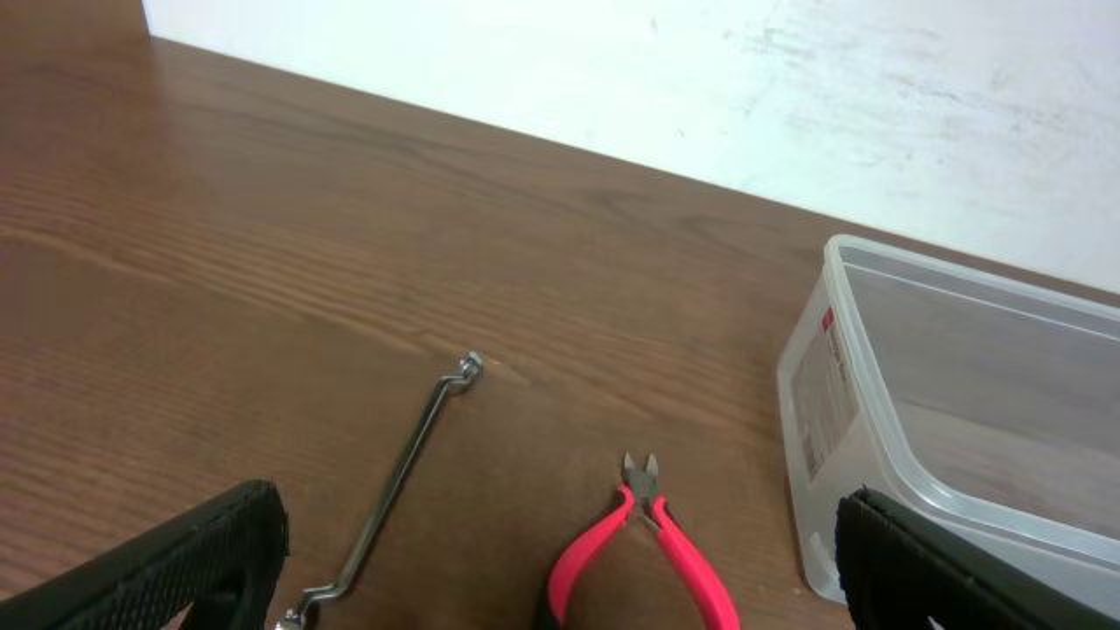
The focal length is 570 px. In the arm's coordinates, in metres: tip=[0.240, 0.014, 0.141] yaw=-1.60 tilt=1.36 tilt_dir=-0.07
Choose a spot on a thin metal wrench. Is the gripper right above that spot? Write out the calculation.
Thin metal wrench: pixel (452, 384)
Where the gripper would land: below the picture
Gap right in the picture ≈ -0.034 m
Gap up in the picture ≈ 0.169 m
Picture right, in the arm's axes = (cos(yaw), sin(yaw)) = (cos(-1.60), sin(-1.60)) = (-0.029, -1.000)
Picture up, in the arm's axes = (-sin(yaw), cos(yaw)) = (1.000, -0.029)
Move = gap right · picture right + gap up · picture up = -0.034 · (-0.029, -1.000) + 0.169 · (1.000, -0.029) = (0.170, 0.029) m
Goal = tip + move = (0.240, 0.014) + (0.170, 0.029) = (0.410, 0.043) m
Distance to move = √(0.170² + 0.029²) = 0.172 m
Lined up (within 0.02 m)? 0.172 ≥ 0.02, so no
